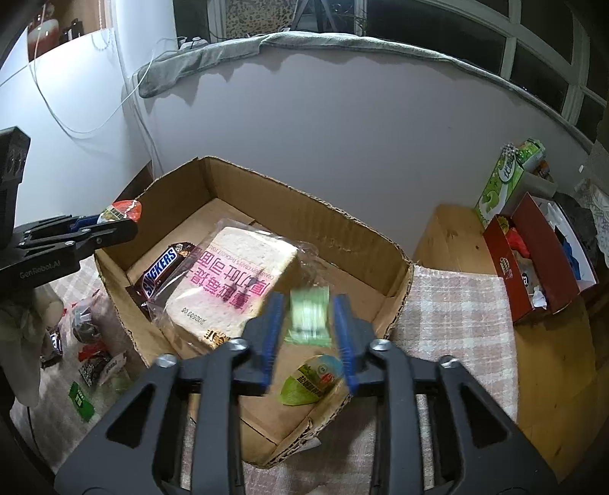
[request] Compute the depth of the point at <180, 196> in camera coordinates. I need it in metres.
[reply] 0.246 m
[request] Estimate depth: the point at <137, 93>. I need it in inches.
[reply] 17.9 in
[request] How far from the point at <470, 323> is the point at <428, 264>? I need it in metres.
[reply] 0.530 m
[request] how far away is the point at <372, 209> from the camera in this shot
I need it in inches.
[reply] 27.5 in
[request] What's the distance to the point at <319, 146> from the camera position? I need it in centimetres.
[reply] 56.4 cm
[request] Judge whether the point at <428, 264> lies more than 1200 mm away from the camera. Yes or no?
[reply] no
